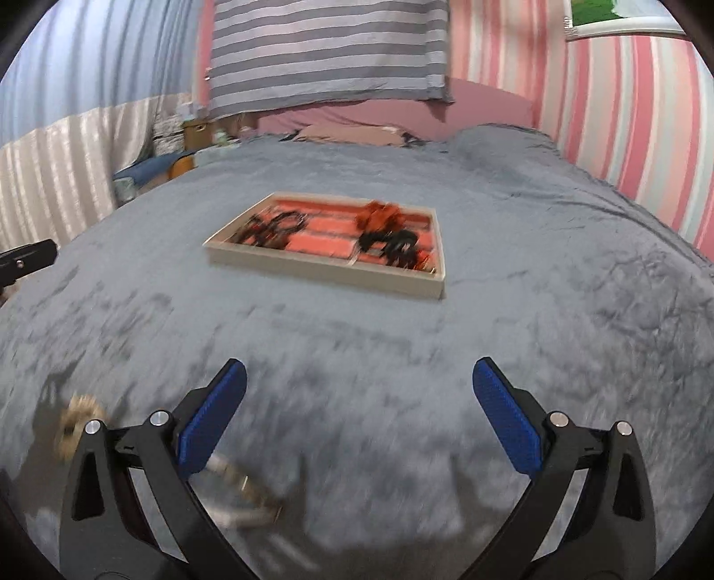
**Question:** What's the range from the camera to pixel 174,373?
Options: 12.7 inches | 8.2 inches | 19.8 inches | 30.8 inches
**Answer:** 8.2 inches

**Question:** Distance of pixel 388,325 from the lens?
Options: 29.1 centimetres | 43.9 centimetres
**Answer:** 29.1 centimetres

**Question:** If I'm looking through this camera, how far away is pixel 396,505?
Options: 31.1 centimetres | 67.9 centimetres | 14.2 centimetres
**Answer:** 14.2 centimetres

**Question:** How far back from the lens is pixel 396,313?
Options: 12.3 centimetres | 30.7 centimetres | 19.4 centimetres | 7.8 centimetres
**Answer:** 30.7 centimetres

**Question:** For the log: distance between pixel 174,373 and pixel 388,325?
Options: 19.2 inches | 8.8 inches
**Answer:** 8.8 inches

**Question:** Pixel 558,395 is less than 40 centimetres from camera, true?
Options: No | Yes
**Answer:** Yes

